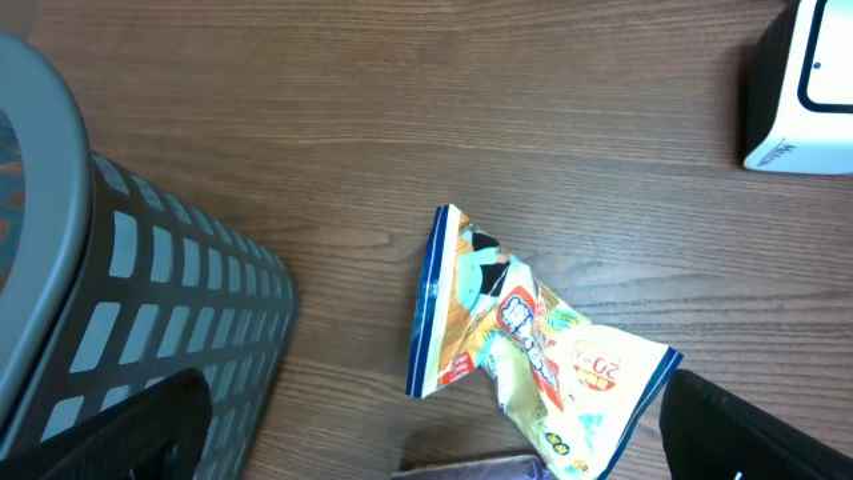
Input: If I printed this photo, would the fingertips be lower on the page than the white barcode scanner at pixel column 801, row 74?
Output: yes
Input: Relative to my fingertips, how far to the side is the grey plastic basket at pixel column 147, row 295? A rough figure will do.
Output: left 120 mm
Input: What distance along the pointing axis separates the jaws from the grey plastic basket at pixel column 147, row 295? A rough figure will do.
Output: about 84 mm
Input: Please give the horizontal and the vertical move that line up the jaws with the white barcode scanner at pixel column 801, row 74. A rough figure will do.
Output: right 259 mm; up 45 mm
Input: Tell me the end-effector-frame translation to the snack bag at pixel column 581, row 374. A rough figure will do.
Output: right 112 mm; down 154 mm; forward 170 mm
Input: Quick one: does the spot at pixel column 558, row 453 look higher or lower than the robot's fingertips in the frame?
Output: lower
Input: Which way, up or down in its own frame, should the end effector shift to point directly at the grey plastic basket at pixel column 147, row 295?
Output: down
